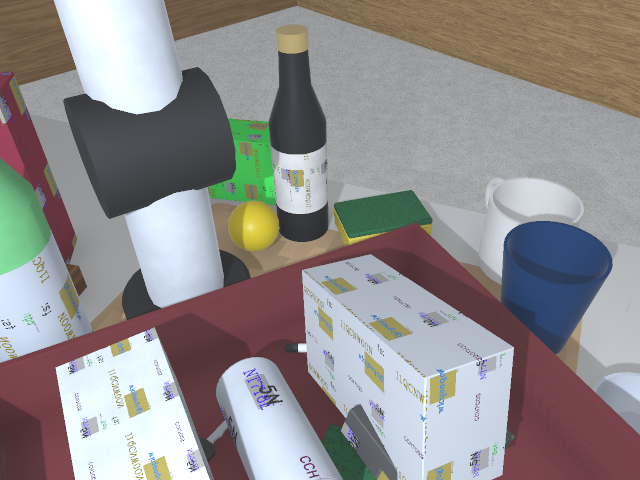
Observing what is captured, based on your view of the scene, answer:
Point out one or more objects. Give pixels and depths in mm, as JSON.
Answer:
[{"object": "ball", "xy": [253, 226], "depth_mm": 596}, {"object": "sponge", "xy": [379, 215], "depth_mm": 633}]

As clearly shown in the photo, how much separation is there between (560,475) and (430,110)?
240.6 centimetres

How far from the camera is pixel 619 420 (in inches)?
14.60

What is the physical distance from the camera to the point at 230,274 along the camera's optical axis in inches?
21.78

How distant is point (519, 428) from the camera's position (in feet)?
1.471

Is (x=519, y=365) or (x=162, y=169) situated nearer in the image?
(x=162, y=169)

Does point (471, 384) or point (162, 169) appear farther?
point (162, 169)

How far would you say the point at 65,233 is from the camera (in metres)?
0.624

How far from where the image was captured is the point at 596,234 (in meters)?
1.906

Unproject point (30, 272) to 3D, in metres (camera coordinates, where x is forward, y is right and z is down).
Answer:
(0.402, -0.208, 0.023)

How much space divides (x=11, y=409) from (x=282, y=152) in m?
0.332

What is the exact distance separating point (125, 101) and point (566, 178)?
2.097m

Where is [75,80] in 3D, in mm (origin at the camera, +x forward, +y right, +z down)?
(3066, -1336, -871)

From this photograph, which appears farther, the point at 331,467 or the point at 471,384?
the point at 331,467

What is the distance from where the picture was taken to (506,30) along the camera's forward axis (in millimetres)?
2854

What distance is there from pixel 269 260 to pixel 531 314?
0.281m

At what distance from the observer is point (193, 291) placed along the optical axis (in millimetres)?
505

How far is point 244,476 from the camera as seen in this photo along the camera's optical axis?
42.4cm
